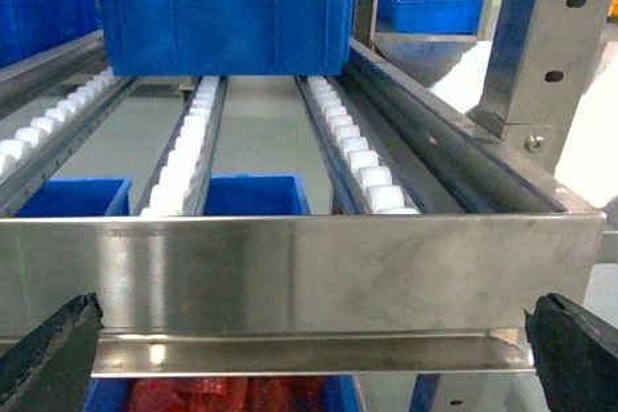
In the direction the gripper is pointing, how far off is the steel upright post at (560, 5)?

26.5 centimetres

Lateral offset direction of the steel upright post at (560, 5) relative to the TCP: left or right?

right

